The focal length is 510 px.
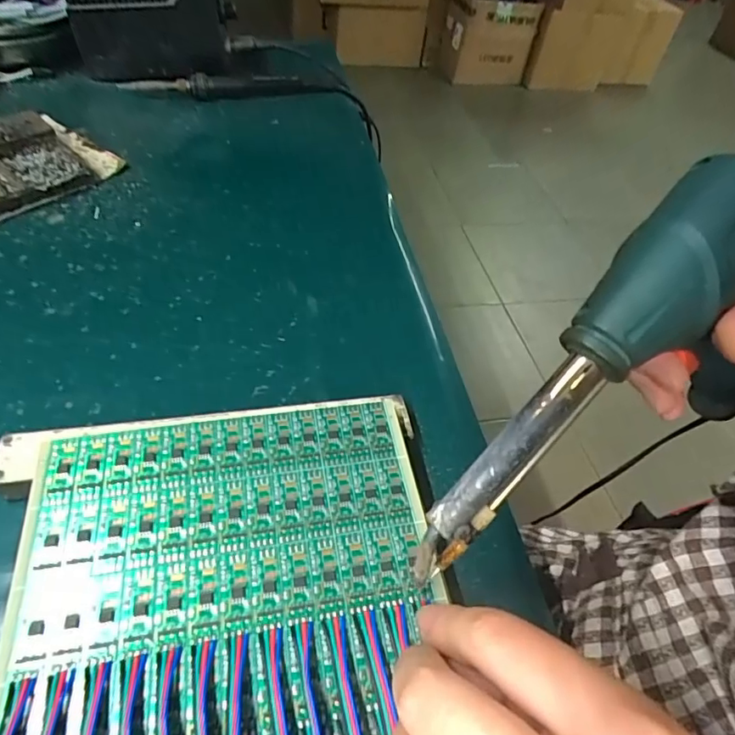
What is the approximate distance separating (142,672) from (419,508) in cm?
12.3

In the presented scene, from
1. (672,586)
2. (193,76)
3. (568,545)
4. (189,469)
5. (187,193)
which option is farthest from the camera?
(193,76)

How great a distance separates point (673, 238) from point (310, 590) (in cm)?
18.9

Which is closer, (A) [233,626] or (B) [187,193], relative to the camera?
(A) [233,626]

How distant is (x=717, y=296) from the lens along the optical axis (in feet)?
0.570

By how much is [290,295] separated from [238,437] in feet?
0.450

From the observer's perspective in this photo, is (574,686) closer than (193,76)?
Yes

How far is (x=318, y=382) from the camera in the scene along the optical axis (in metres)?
0.309

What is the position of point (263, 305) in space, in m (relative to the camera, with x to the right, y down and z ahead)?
(-0.070, -0.042, 0.346)

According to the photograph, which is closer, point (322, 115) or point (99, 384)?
point (99, 384)

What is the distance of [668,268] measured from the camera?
17.6cm

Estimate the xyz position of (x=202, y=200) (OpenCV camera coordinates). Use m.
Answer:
(-0.136, -0.137, 0.420)

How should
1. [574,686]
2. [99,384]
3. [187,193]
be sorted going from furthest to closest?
[187,193] > [99,384] > [574,686]

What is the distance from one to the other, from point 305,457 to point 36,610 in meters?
0.118

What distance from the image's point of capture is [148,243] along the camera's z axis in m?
0.379

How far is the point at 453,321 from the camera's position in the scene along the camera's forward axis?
1335mm

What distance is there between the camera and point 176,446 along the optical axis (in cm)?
23.7

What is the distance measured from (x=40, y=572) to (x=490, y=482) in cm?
17.8

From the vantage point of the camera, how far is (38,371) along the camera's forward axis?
296mm

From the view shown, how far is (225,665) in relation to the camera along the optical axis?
7.30 inches

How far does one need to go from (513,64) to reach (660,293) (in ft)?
7.935

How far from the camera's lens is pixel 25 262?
35.2 centimetres

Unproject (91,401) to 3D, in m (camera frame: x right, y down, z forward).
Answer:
(-0.154, 0.019, 0.285)
